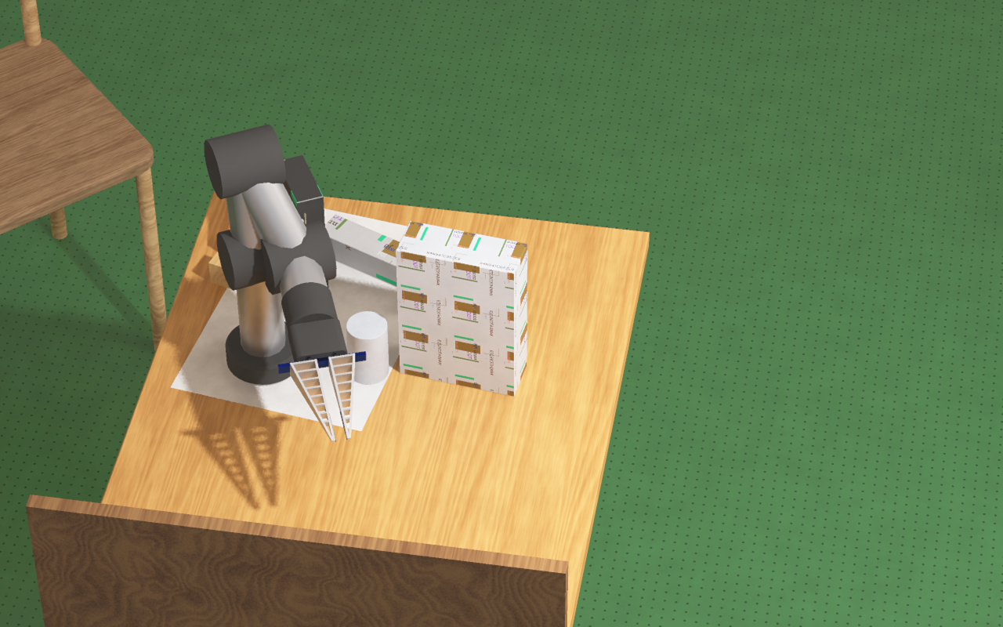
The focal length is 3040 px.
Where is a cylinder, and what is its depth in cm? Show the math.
Position in the image: (370, 341)
Endpoints: (366, 311), (369, 384)
Size in pixels = √((369 - 366)² + (384 - 311)²) = 73 px
Real size ≈ 10.1 cm
Depth = focal length · real size / size in pixels = 3040 · 10.1 / 73 = 420.6 cm
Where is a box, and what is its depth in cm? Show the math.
Position in the image: (462, 307)
Endpoints: (397, 296), (526, 321)
Size in pixels = √((526 - 397)² + (321 - 296)²) = 131 px
Real size ≈ 17.6 cm
Depth = focal length · real size / size in pixels = 3040 · 17.6 / 131 = 408.4 cm
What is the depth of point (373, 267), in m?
4.307
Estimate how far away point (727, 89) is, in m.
6.033
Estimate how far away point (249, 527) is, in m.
3.657
